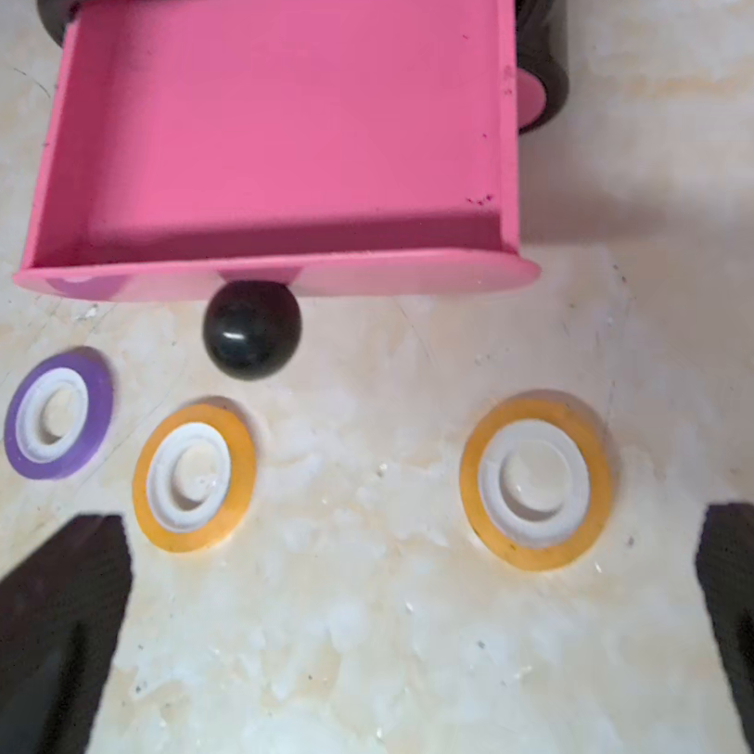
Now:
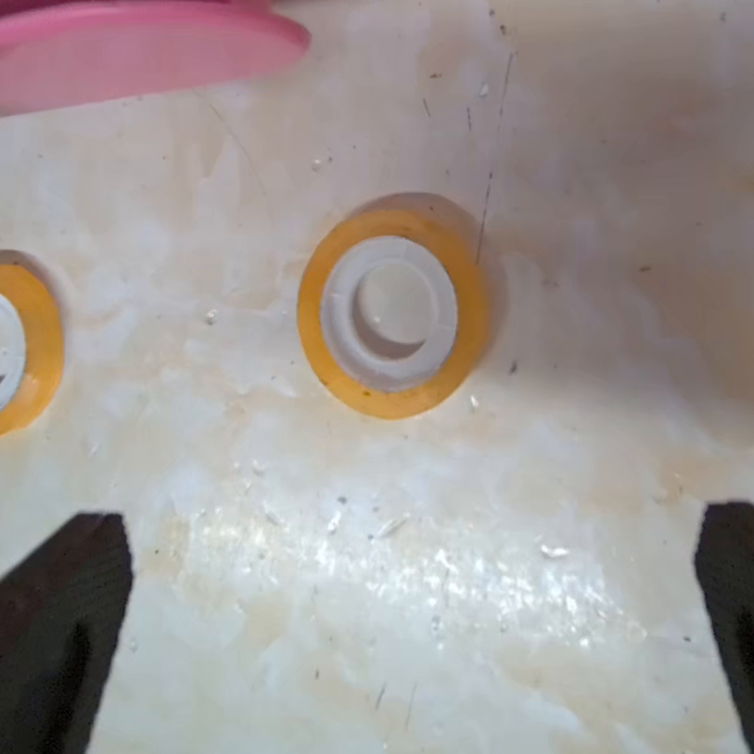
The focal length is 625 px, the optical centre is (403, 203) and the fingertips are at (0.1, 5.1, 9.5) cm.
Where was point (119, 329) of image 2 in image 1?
[303, 472]
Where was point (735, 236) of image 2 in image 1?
out of view
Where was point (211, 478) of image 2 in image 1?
[367, 612]
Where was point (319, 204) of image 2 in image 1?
[478, 390]
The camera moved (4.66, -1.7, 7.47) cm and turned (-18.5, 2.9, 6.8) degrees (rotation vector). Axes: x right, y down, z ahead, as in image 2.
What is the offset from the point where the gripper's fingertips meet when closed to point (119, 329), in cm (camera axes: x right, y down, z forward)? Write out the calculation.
In image 1: (303, 472)
Lens distortion: small
With the camera's turn undone = (303, 472) rotated by (18.5, -2.9, -6.8) degrees = (298, 268)
Disparity in x = 298 - 119 = 179 px
Pixels from centre = 298 - 403 = -105 px
Depth = (focal length × move right - pixels from centre × move ahead) / disparity = (625 × 4.66 - (-105) × 7.47) / 179 = (2912.5 - (-784.35)) / 179 = 3696.85 / 179 = 20.7 cm
Right of the camera ≈ -9.4 cm
Down from the camera ≈ 3.9 cm
From the fingertips = (right, down, depth) - fingertips = (-9.4, 3.9, 20.7) - (0.1, 5.1, 9.5) = (-9.5, -1.2, 11.2) cm
If I closed now, would that point be between the fingertips? no
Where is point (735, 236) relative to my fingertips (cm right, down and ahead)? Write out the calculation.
In image 1: out of view, so can't triangulate
Depth by eye ≈ 16.3 cm
Right of the camera = (x - centre x) × depth / focal length = (735 - 403) × 16.3 / 625 = 8.7 cm
Down from the camera = (y - centre y) × depth / focal length = (236 - 203) × 16.3 / 625 = 0.9 cm
From the fingertips = (right, down, depth) - fingertips = (8.7, 0.9, 16.3) - (0.1, 5.1, 9.5) = (8.6, -4.2, 6.8) cm
If I closed now, would that point be between the fingertips? no
